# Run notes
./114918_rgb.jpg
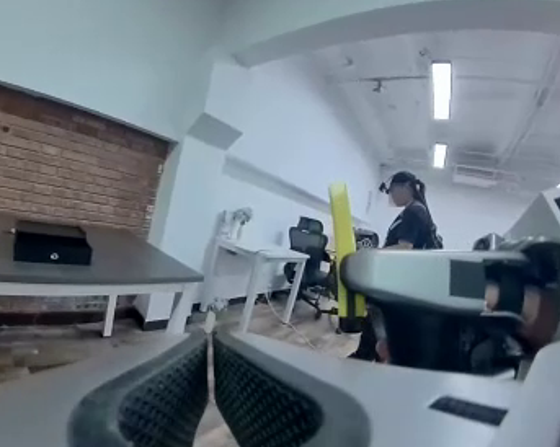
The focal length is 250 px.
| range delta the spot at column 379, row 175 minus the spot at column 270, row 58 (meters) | 4.82 |
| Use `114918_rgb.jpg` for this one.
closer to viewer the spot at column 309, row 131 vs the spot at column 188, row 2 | spot at column 188, row 2 |
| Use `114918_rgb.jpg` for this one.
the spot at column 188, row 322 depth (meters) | 1.92 |
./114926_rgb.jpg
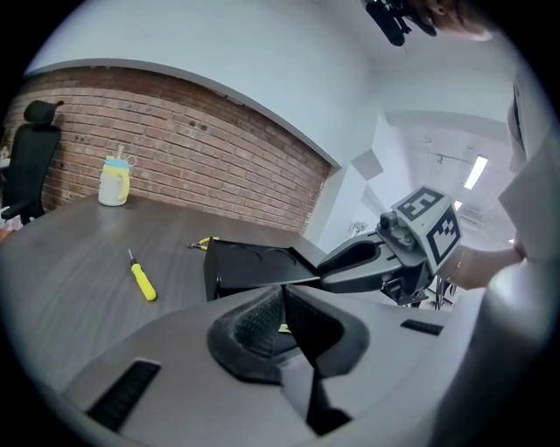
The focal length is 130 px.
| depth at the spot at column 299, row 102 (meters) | 0.67 |
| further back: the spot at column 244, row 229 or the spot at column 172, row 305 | spot at column 244, row 229 |
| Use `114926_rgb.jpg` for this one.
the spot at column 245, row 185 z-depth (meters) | 0.84 |
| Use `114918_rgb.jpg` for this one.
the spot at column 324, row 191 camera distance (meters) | 3.71 |
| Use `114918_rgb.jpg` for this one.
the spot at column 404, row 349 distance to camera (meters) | 0.14 |
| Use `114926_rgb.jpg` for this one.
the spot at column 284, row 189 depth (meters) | 0.99 |
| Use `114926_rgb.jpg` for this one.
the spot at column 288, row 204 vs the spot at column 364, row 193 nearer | spot at column 288, row 204 |
